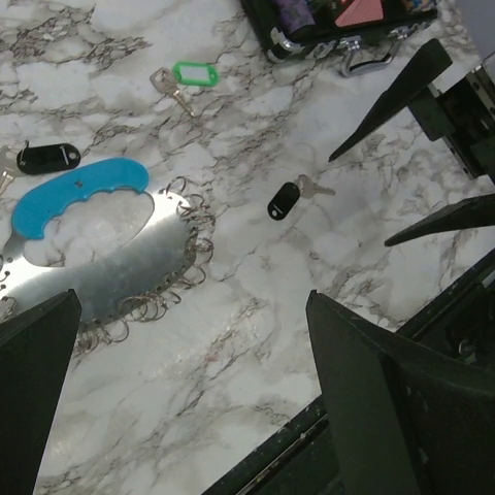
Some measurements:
**Seen from the camera, is the motion left or right when the hand shifts sideways from where the green-tagged key near [189, 75] is to where the black-tagged key near [41, 160] is? Return JSON.**
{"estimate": "left"}

**In the camera image, is it false that the black-tagged key near [41, 160] isn't on the green-tagged key near [189, 75]'s left? Return JSON.**
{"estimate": "yes"}

